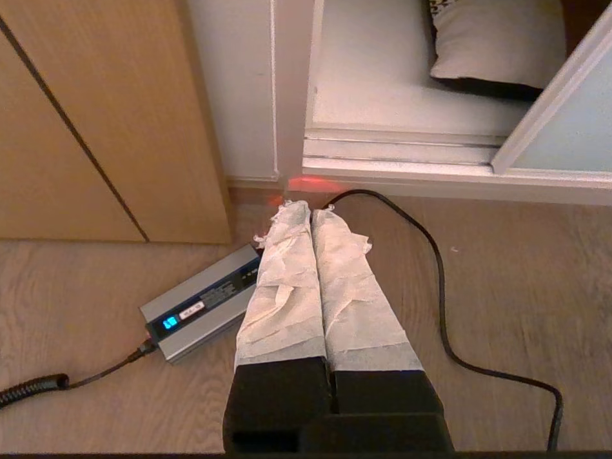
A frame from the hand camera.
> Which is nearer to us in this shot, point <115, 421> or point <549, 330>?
point <115, 421>
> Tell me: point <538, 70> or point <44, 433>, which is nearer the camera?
point <44, 433>
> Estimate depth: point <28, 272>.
73.0 centimeters
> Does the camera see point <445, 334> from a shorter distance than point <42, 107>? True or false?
false
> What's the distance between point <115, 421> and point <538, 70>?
93.7 centimeters
